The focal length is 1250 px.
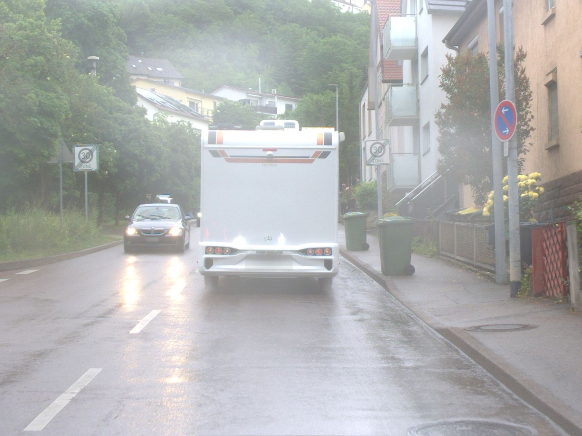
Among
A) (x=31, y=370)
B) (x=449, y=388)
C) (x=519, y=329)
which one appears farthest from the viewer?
(x=519, y=329)

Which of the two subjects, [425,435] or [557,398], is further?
[557,398]

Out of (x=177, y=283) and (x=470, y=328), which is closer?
(x=470, y=328)

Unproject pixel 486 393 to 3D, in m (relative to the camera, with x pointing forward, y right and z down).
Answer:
(9.84, 1.54, 1.38)

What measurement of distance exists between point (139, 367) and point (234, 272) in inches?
322

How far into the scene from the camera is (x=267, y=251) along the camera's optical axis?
19.3 meters

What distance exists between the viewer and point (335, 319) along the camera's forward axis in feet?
63.7

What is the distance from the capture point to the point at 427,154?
160 ft

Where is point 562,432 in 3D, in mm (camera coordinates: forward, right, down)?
(8088, 1763, 1383)

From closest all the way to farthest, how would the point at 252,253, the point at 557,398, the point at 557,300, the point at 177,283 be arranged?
1. the point at 557,398
2. the point at 557,300
3. the point at 252,253
4. the point at 177,283

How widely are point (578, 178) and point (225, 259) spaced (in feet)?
30.1

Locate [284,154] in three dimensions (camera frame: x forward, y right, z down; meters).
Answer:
(19.34, -0.09, -0.98)

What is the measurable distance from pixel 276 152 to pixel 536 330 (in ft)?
23.3

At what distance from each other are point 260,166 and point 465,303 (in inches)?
152

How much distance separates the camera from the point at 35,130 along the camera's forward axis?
3027 centimetres

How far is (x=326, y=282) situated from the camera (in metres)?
19.9

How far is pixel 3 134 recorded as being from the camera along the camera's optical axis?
30530mm

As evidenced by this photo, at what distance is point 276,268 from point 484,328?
619 centimetres

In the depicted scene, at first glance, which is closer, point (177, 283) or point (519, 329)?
point (519, 329)

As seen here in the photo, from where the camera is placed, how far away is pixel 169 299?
18.8 m

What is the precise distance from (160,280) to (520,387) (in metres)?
14.3

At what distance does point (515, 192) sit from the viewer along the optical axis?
21296 millimetres

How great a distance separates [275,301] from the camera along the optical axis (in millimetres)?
19209
